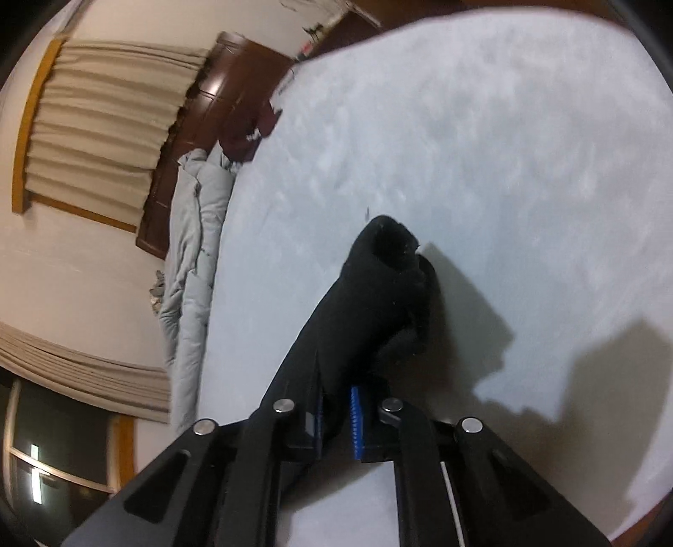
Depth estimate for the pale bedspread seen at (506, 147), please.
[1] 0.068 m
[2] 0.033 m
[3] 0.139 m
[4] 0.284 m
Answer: [3] 0.139 m
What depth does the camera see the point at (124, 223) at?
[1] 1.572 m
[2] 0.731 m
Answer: [1] 1.572 m
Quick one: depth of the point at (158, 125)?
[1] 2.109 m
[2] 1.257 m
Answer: [2] 1.257 m
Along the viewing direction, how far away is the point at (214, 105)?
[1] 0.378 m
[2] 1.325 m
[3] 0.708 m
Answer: [2] 1.325 m
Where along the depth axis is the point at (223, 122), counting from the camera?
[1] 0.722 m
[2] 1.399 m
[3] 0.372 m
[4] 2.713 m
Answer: [2] 1.399 m
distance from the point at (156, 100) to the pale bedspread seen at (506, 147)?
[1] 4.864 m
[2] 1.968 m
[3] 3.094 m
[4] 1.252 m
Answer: [2] 1.968 m
